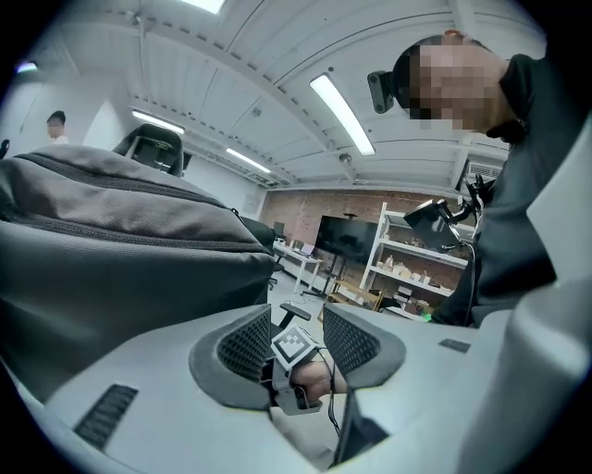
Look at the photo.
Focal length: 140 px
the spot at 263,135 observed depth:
256 centimeters
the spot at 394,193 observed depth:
247 centimeters
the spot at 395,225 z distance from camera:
231 centimeters
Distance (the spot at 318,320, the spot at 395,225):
218 centimeters
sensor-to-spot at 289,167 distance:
374 centimeters
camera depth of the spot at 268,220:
504 centimeters
